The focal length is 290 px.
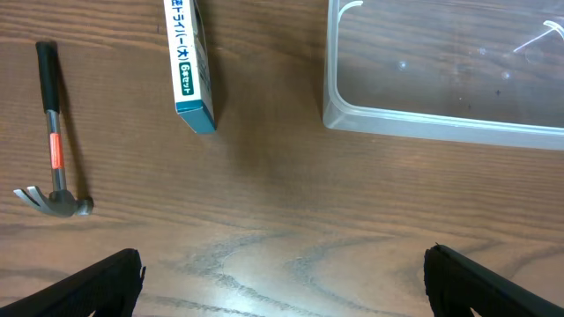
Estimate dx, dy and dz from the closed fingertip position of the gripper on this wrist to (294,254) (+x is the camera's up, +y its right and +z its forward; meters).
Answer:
(-0.061, 0.011, 0.190)

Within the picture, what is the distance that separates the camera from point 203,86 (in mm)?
241

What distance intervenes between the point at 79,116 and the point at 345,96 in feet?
0.92

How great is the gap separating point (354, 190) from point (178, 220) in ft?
0.59

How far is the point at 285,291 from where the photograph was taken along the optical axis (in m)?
0.28

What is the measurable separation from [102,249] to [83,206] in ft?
0.15

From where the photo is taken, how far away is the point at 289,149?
0.982 feet

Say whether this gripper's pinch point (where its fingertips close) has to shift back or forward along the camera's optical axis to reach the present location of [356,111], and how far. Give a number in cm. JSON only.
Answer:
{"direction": "forward", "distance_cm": 11.2}

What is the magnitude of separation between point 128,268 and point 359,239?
0.24 meters

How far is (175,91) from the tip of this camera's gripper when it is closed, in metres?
0.18

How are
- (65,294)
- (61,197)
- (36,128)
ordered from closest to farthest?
(65,294)
(61,197)
(36,128)

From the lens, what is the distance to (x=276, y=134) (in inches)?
11.84

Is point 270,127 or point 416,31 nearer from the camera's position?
point 270,127

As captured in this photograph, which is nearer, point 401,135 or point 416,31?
point 401,135

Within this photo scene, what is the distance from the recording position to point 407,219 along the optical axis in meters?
0.29

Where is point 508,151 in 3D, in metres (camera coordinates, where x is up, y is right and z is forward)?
(0.008, 0.244, 0.309)

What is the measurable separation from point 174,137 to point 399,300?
28.1 centimetres

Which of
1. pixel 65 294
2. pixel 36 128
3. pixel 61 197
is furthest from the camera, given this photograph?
pixel 36 128

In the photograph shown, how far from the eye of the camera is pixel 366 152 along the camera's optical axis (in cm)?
30.2

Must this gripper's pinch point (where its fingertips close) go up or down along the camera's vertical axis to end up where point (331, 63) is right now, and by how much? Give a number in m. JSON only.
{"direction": "up", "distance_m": 0.106}

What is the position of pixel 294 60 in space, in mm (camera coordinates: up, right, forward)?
(108, 12, 313)

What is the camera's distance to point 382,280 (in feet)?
0.94

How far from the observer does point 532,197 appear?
303 millimetres

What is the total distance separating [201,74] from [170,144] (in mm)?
93

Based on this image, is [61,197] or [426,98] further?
[426,98]

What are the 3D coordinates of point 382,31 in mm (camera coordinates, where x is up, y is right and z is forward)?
(145, 111, 323)

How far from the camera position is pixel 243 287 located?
27.8 cm
